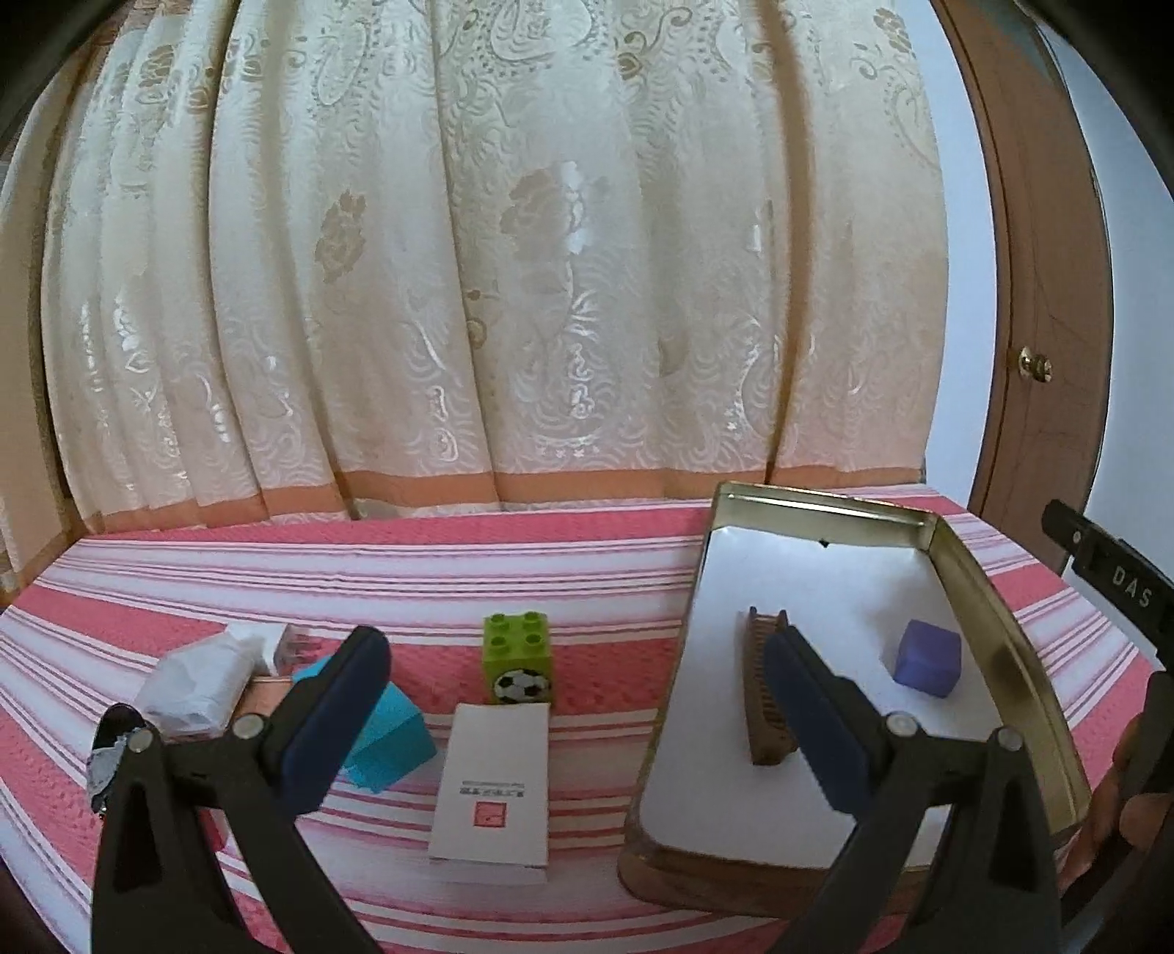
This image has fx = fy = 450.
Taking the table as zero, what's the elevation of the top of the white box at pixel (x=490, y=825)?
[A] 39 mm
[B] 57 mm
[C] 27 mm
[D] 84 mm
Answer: C
